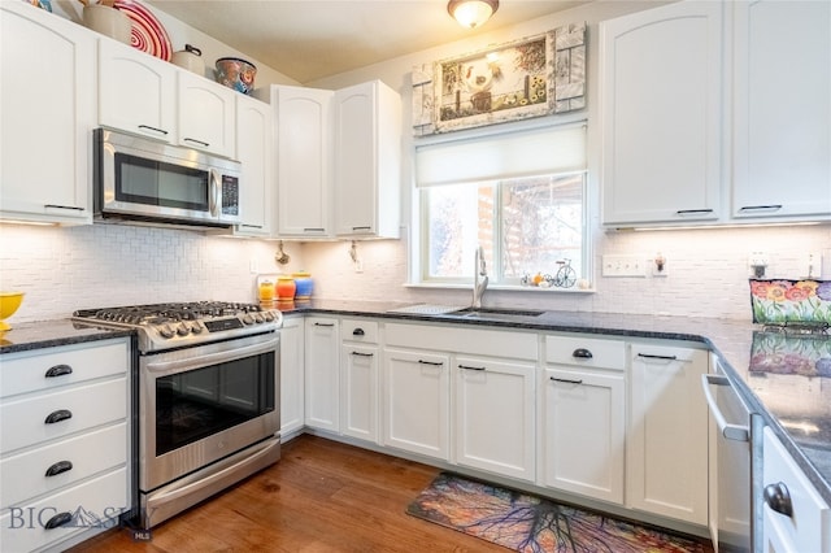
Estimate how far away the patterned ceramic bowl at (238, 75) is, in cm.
281.8
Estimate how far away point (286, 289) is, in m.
3.238
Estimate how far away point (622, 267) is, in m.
2.406
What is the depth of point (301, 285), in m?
3.442
